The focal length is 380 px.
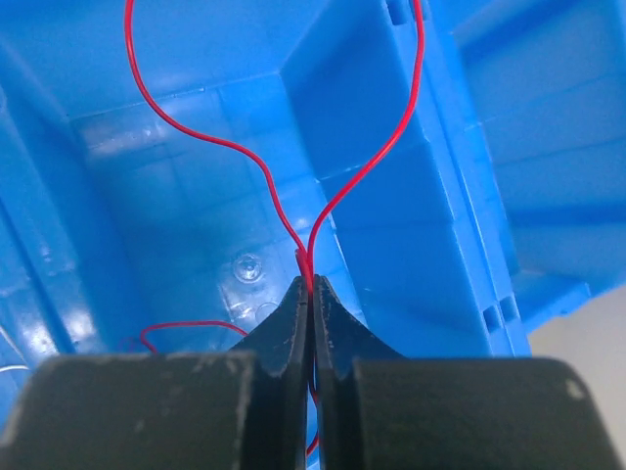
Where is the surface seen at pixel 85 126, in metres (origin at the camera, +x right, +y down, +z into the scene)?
(-0.121, -0.060, 0.201)

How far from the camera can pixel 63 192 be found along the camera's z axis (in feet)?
0.410

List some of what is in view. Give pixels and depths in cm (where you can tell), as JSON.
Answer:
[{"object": "blue bin", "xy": [157, 187], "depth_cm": 21.7}, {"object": "thin red cable", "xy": [280, 211]}]

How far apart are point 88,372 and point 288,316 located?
0.071 meters

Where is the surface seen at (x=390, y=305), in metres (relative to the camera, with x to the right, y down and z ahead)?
(0.047, 0.040, 0.233)

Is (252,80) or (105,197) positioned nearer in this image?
(105,197)

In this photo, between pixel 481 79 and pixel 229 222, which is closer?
pixel 229 222

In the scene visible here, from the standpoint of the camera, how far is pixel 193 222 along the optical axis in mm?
225

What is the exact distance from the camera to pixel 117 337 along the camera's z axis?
0.128 meters

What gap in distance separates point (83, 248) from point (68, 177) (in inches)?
1.59

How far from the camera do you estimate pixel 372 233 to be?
0.221 m

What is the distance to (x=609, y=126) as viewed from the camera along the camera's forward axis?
230 mm

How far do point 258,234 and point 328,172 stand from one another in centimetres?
5.8

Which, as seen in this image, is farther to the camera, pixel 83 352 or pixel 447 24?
pixel 447 24

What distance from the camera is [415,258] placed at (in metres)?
0.193

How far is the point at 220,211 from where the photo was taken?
23.1 centimetres

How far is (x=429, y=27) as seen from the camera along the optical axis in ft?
0.514

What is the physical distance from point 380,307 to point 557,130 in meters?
0.171
